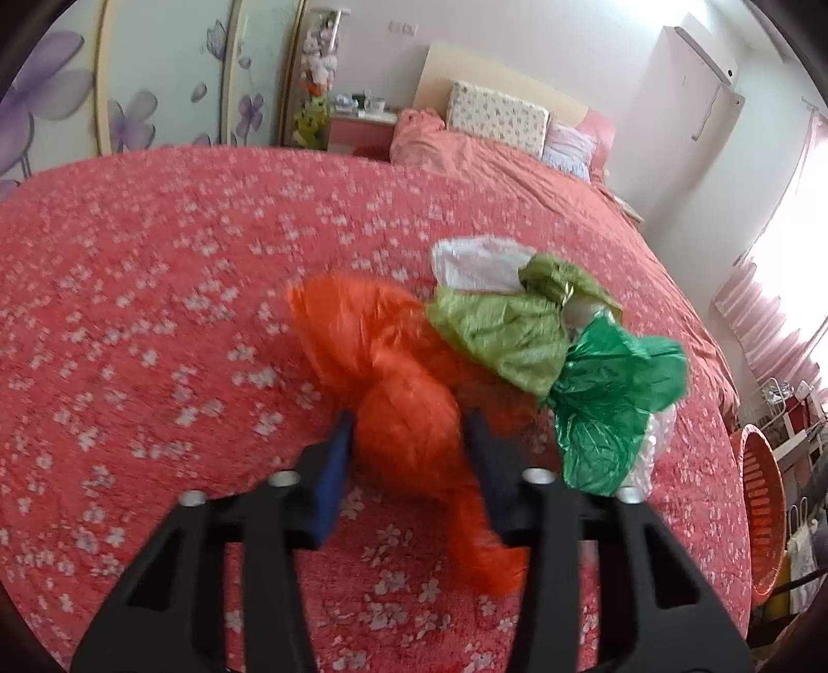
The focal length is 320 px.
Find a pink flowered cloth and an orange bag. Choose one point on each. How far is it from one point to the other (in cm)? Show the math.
Pink flowered cloth: pixel (156, 372), depth: about 11.8 cm
Orange bag: pixel (372, 347), depth: about 12.5 cm
Gap across the image: about 10.9 cm
Depth gap = 12.5 - 11.8 = 0.7 cm
Total distance = sqrt(gap across the image^2 + depth gap^2) = sqrt(10.9^2 + 0.7^2) = 10.9 cm
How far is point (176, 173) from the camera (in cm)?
23.6
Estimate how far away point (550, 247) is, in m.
0.305
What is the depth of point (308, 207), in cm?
23.7
